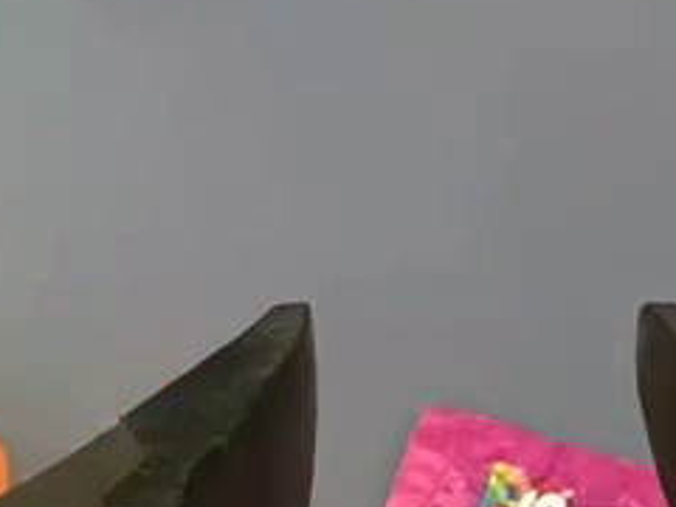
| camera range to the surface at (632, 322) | 0.23 m |
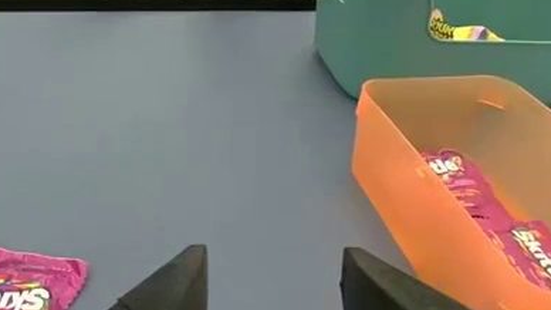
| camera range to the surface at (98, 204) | 0.29 m |
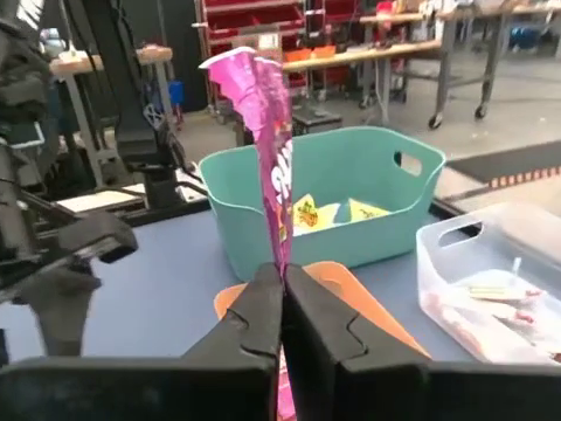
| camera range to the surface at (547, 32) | 4.95 m |
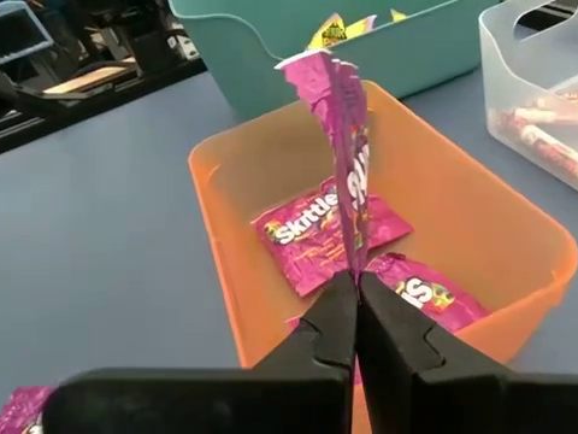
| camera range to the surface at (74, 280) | 0.30 m |
